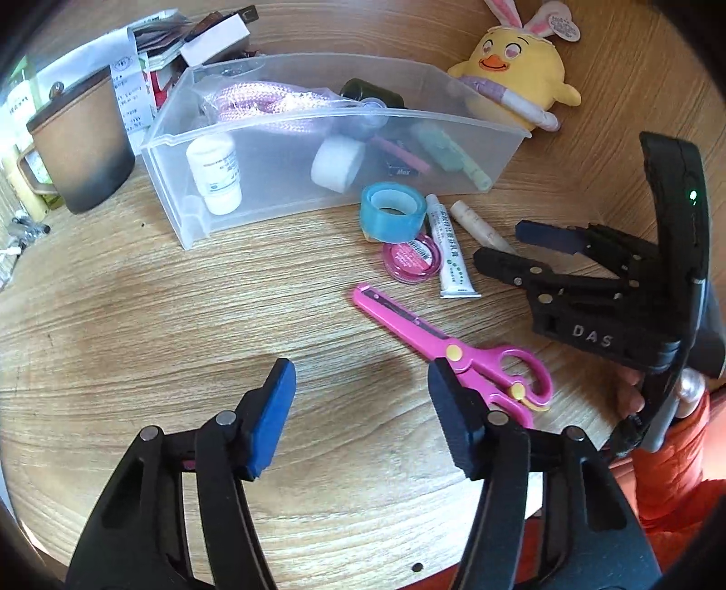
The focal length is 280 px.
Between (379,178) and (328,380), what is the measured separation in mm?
127

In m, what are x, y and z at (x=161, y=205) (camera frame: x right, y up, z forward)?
(-0.153, 0.067, 0.164)

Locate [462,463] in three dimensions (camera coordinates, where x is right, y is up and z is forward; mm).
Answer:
(28, -47, 64)

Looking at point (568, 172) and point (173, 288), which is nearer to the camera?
point (173, 288)

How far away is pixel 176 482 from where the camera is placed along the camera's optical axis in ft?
0.170

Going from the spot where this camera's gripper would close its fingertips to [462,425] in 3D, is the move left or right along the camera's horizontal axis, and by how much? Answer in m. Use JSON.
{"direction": "right", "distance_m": 0.028}

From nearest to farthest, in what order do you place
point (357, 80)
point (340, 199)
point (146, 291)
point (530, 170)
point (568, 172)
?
point (146, 291), point (340, 199), point (357, 80), point (530, 170), point (568, 172)

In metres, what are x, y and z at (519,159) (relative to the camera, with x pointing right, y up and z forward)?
(0.205, 0.176, 0.293)

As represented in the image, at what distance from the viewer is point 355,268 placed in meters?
0.162

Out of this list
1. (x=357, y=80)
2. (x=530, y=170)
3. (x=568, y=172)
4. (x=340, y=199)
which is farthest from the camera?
(x=568, y=172)

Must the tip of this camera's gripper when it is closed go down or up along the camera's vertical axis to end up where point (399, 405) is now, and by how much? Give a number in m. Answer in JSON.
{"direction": "down", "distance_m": 0.019}

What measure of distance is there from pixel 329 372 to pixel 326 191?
10.8 cm

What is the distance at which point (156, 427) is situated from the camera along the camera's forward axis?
0.199 feet

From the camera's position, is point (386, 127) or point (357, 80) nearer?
point (386, 127)

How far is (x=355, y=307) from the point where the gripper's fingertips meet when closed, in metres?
0.034

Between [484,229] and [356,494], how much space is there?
181 millimetres

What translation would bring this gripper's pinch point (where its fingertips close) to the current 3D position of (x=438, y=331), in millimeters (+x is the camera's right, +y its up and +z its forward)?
(41, 15, 17)

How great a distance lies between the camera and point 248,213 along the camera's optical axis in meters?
0.155

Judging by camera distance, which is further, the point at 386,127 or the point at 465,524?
the point at 386,127

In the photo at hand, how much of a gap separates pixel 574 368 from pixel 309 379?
0.178 m

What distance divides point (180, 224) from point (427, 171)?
0.164m

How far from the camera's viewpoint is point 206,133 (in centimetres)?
9.5

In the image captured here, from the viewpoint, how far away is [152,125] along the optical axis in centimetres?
9.1

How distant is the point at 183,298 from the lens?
13.4 centimetres

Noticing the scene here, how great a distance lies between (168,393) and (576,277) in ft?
0.713

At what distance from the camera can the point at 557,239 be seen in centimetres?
17.2

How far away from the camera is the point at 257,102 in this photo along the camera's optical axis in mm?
109
